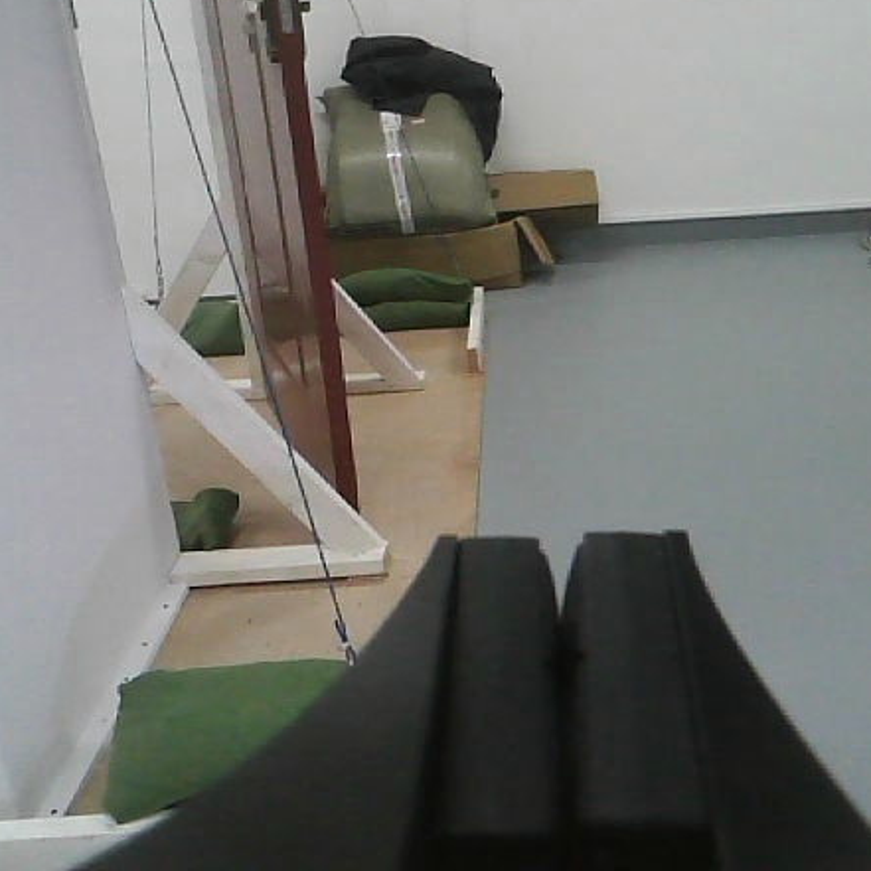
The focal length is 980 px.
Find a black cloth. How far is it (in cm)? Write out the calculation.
Position in the image: (395, 72)
Opposite edges: (348, 48), (498, 118)
Span in pixels = √((498 - 348)² + (118 - 48)²) = 166 px
Physical span ≈ 61.6 cm
Distance from the camera = focal length × physical span / span in pixels = 980 × 61.6 / 166 = 363.7 cm
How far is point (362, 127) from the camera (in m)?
3.600
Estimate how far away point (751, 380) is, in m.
2.678
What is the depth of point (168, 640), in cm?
163.5
